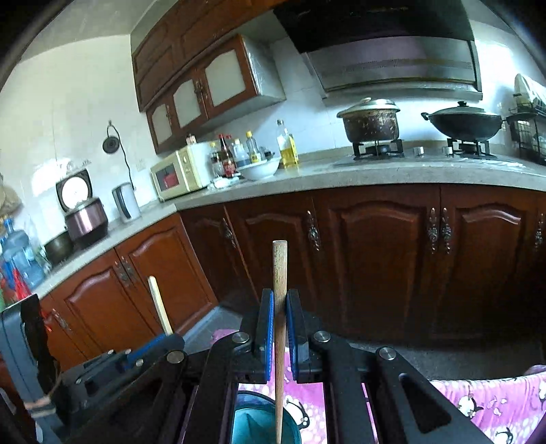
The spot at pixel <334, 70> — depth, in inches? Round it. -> Approx. 29 in
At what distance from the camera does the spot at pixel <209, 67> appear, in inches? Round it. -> Approx. 33 in
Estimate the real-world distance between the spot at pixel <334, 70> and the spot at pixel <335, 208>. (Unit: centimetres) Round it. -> Approx. 73 cm
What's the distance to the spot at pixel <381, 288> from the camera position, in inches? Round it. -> Approx. 26 in
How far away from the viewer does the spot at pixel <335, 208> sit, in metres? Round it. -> Approx. 0.62 m
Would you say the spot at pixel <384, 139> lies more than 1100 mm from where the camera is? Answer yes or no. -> No
